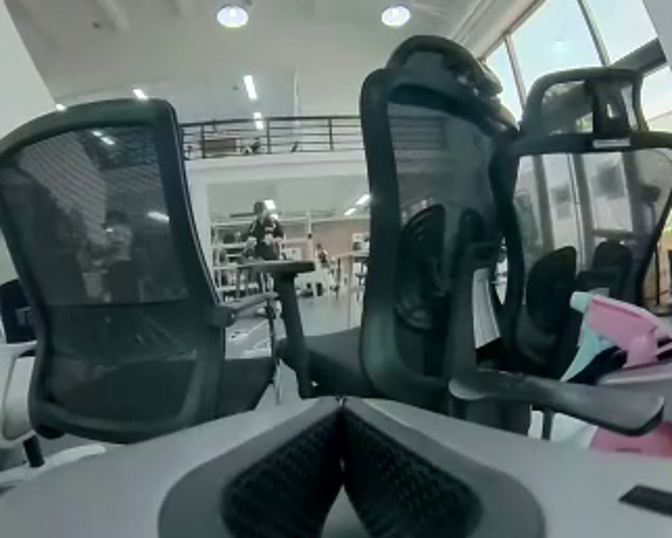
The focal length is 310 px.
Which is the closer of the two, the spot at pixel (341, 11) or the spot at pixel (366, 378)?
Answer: The spot at pixel (366, 378), it seems.
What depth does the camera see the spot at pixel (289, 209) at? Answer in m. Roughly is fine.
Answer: Looks like 5.6 metres.
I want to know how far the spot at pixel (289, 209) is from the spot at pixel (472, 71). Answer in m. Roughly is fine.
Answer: It's about 5.2 metres.
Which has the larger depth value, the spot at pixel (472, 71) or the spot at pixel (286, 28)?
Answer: The spot at pixel (286, 28) is further away.
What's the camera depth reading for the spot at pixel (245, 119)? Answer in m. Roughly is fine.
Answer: Close to 5.3 metres.
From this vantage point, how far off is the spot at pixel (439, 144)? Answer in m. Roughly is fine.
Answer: That's 0.6 metres.
